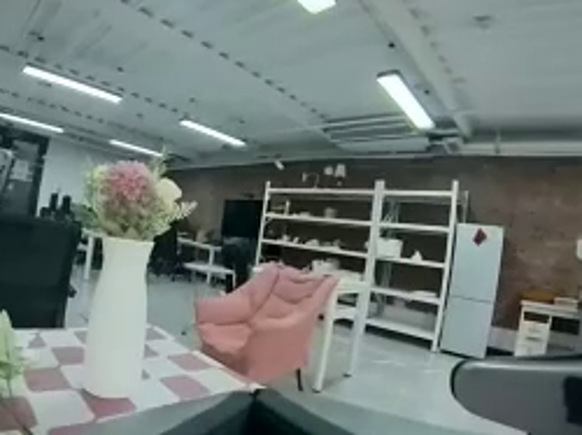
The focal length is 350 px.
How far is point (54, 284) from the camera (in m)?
1.488
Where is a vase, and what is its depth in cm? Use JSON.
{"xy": [119, 305], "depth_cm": 48.4}
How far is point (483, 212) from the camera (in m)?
4.064
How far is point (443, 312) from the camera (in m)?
3.794
